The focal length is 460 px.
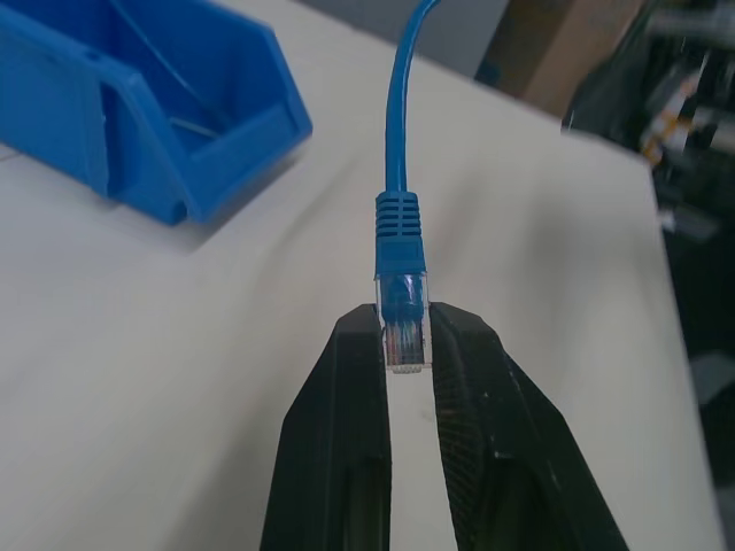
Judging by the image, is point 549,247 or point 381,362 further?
point 549,247

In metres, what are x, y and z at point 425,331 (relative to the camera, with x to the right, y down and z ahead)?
(0.012, 0.011, 0.091)

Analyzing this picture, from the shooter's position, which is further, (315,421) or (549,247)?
(549,247)

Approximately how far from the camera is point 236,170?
0.230 m

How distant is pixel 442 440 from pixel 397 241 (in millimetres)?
42

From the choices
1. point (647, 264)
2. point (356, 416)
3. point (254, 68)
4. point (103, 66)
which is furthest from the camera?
point (647, 264)

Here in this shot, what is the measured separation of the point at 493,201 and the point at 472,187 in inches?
0.82

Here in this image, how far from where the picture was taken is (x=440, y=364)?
8.3cm

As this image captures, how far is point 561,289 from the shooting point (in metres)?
0.313

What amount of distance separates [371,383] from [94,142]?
0.643 feet

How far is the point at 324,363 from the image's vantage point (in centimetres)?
7.3

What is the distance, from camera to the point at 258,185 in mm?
290

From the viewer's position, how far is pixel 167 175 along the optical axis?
20.2cm

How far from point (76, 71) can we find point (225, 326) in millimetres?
121

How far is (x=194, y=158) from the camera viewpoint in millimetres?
203

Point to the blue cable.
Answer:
(399, 217)

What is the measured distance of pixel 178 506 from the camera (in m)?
0.148

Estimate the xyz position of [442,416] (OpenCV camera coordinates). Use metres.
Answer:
(0.013, 0.025, 0.080)
